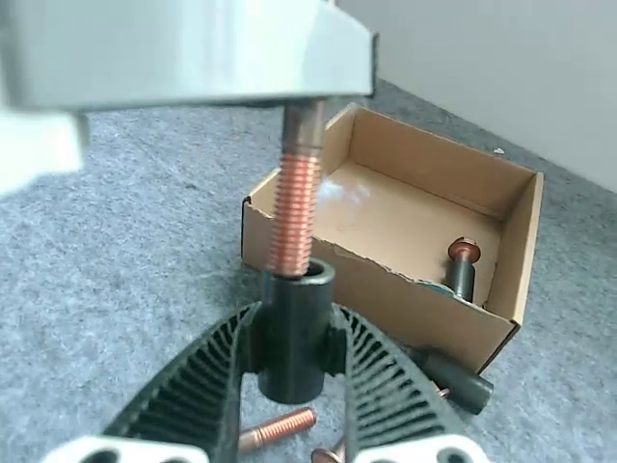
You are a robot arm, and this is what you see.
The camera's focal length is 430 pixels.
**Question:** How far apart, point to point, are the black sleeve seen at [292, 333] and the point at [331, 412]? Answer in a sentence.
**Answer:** That's roughly 12 cm.

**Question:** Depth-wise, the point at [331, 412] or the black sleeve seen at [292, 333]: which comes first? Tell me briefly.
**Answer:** The black sleeve seen at [292, 333], I think.

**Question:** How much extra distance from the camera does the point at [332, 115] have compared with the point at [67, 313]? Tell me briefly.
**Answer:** 21 cm, approximately.

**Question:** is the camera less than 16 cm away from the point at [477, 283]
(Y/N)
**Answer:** N

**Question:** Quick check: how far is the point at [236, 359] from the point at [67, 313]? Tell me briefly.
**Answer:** Roughly 17 cm in a straight line.

